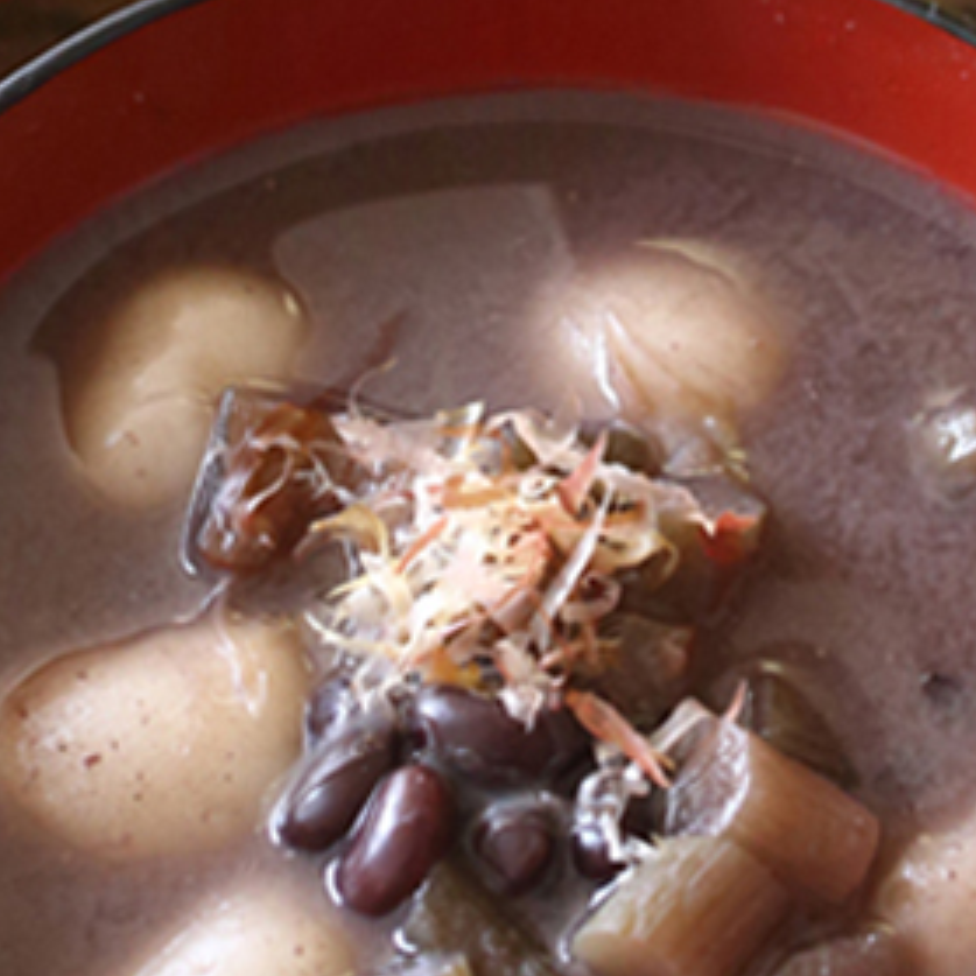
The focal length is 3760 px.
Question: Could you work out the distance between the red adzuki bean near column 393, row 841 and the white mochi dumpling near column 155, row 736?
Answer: about 2.1 cm

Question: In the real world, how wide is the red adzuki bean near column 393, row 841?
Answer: about 0.7 cm

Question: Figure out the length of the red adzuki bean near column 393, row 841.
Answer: about 1.1 cm

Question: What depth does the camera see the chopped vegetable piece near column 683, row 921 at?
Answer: about 26.3 cm

